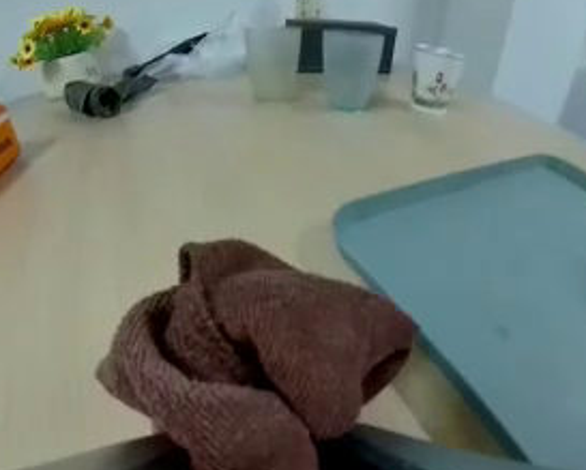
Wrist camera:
Check whether the cloth at [265, 372] lies at a greater depth than the spot at pixel [460, 301]. Answer: no
Do you think the spot at pixel [456, 372] or the spot at pixel [232, 423] is closer to the camera? Answer: the spot at pixel [232, 423]
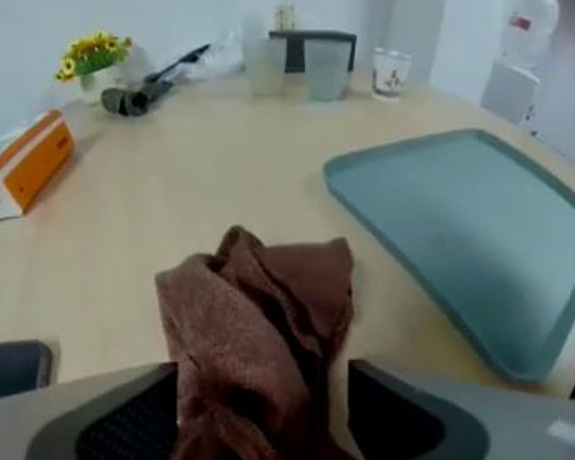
Check whether the cloth at [262, 359] lies at a greater depth than the tray at [480, 239]. Answer: no
Do you think the spot at pixel [242, 72] or the spot at pixel [479, 122] is closer to the camera? Answer: the spot at pixel [479, 122]
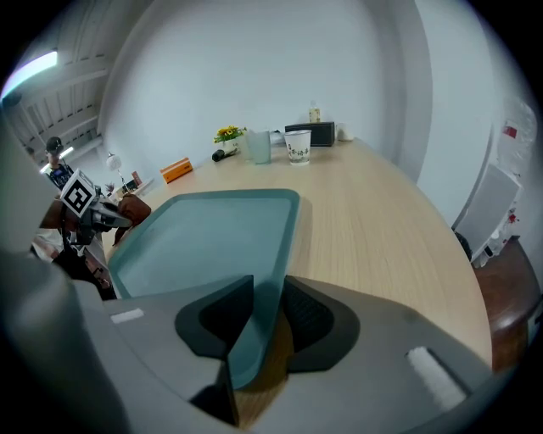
Check whether the tray at [204, 242] lies at a greater depth than the spot at pixel [352, 269]. Answer: yes
Do you think the spot at pixel [233, 267] or the spot at pixel [267, 210] is closer to the camera? Answer: the spot at pixel [233, 267]
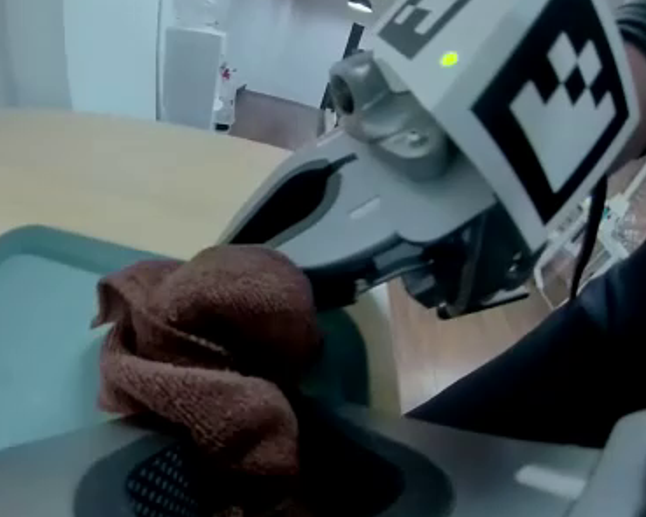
Check whether the spot at pixel [104, 170] lies at a greater depth than the bunched brown terry cloth at [217, 358]. Answer: yes
Do you think the spot at pixel [279, 56] or the spot at pixel [359, 416] is closer to the camera? Answer: the spot at pixel [359, 416]
